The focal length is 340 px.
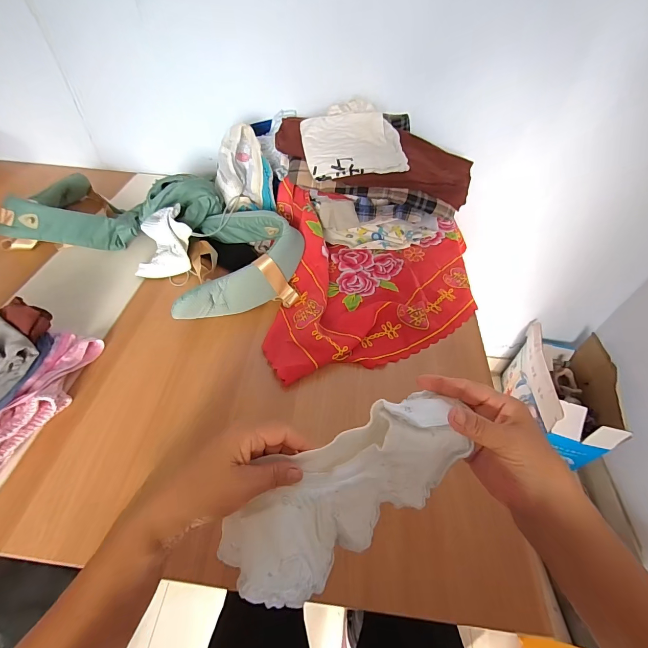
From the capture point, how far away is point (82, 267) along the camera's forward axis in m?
0.628

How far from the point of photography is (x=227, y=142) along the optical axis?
0.702m

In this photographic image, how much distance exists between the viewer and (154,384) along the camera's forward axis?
477mm

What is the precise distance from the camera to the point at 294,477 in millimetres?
297

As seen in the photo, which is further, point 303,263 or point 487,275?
point 487,275

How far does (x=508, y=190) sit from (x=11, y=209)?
1220mm

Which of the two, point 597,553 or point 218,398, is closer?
point 597,553

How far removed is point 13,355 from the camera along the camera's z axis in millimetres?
428

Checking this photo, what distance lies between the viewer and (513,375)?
1247 mm

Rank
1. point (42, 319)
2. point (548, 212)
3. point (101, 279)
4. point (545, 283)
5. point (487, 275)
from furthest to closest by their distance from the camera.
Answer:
point (487, 275), point (545, 283), point (548, 212), point (101, 279), point (42, 319)

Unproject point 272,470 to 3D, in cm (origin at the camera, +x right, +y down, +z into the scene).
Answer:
(-4.4, 12.5, 28.9)

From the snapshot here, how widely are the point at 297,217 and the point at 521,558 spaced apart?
59.7 centimetres

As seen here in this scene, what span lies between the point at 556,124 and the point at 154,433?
110.5cm

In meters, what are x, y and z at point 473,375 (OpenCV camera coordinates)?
(0.219, 0.076, 0.498)

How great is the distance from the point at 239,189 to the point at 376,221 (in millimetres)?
291

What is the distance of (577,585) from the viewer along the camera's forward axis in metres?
0.263

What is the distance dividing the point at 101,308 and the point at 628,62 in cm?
114.0

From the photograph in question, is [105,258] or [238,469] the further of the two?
[105,258]

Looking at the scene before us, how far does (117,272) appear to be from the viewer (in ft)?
2.083

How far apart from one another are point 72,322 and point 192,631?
2.799ft

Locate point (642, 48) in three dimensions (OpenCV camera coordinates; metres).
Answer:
(0.635, -0.549, 0.679)

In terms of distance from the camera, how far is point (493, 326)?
1.316m

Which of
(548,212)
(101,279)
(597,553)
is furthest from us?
(548,212)
